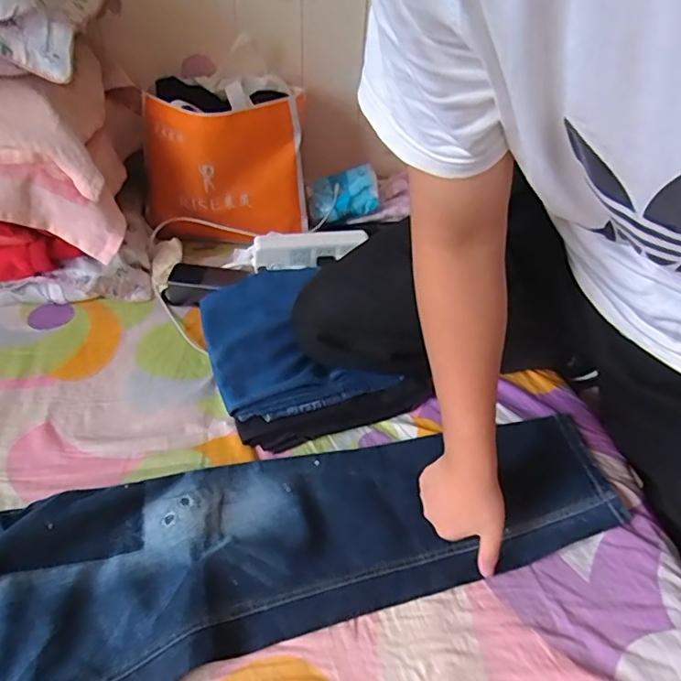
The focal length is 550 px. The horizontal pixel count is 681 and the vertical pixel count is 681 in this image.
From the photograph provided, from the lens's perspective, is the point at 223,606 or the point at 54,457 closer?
the point at 223,606

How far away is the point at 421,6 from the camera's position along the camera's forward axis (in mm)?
286

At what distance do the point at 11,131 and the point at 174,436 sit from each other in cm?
44.0

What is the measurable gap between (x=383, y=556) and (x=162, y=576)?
0.766 ft

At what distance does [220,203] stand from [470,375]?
56.7 cm

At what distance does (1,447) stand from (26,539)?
17.4cm

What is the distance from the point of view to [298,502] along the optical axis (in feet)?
2.057

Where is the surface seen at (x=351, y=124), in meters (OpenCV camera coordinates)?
(0.019, -0.396, 0.999)

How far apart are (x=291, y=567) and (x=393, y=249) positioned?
38.8 centimetres

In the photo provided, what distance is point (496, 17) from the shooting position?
0.887 feet

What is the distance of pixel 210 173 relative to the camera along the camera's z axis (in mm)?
847

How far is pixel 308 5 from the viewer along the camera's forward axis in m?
0.892

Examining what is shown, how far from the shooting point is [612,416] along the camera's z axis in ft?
2.295

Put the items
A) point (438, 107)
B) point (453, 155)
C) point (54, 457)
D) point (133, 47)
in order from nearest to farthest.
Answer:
point (438, 107)
point (453, 155)
point (54, 457)
point (133, 47)

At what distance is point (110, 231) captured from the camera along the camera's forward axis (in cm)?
77.3

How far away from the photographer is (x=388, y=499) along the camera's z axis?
644 millimetres

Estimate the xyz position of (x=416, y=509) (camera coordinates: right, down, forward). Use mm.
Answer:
(87, 195, 630)

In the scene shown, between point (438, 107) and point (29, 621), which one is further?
point (29, 621)

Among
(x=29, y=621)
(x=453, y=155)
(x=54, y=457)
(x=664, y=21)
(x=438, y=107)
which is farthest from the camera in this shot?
(x=54, y=457)

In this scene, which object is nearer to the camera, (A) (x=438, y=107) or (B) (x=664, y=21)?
(B) (x=664, y=21)

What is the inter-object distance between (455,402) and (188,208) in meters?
0.590

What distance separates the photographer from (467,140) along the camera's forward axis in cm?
35.0

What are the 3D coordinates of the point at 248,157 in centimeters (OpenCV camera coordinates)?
(-14.6, -28.9, 86.5)
